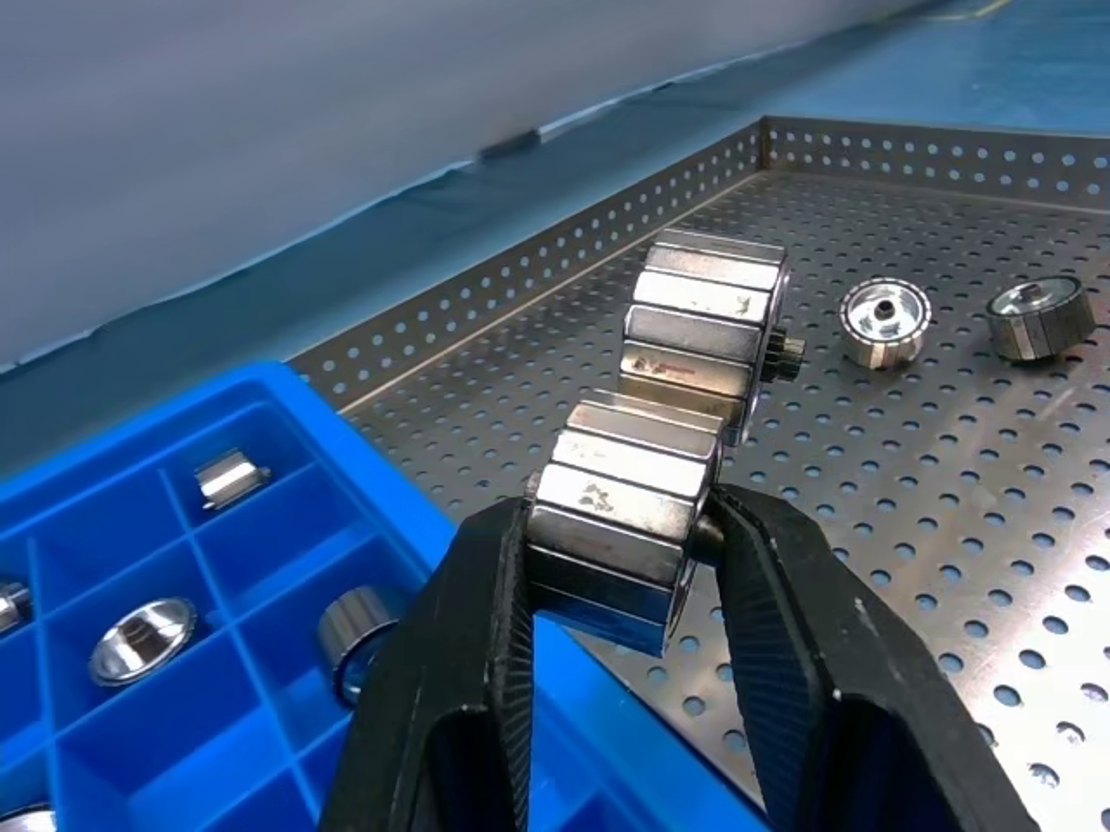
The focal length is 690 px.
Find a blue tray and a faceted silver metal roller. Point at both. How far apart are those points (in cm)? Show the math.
Blue tray: at (226, 741), depth ≈ 22.1 cm
Faceted silver metal roller: at (1038, 319), depth ≈ 28.4 cm
Offset in the image plane ≈ 34.2 cm
Depth offset = 28.4 − 22.1 = 6.3 cm
Total distance = √(offset in the image plane² + depth offset²) = √(34.2² + 6.3²) = 34.8 cm
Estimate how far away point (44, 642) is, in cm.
22.0
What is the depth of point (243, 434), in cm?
29.6
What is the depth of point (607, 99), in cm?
83.6
